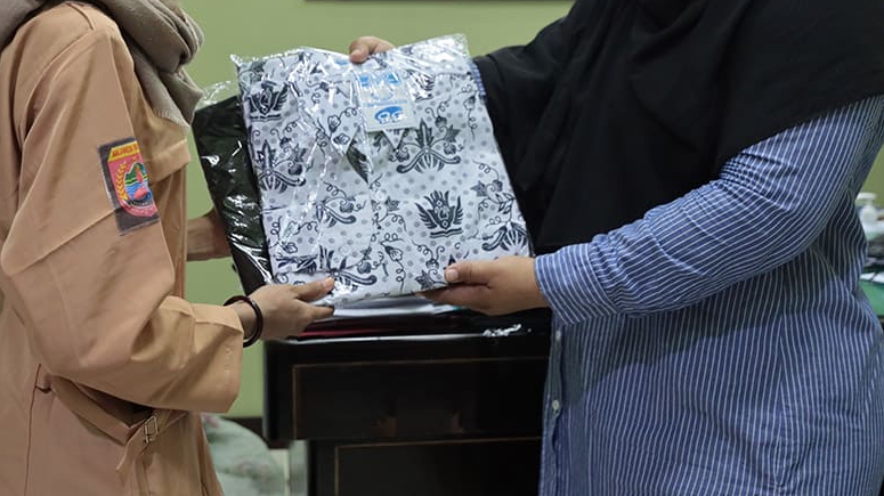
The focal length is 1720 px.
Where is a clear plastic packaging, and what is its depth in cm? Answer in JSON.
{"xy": [375, 167], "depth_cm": 199.4}
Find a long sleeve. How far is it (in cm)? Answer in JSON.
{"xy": [98, 225], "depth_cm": 153.1}
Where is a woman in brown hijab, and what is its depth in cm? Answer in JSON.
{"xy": [62, 113], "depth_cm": 151.7}
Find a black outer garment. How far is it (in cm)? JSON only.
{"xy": [703, 11], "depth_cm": 178.7}
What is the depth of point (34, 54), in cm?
154.3
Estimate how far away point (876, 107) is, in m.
1.68
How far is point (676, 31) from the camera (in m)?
1.80
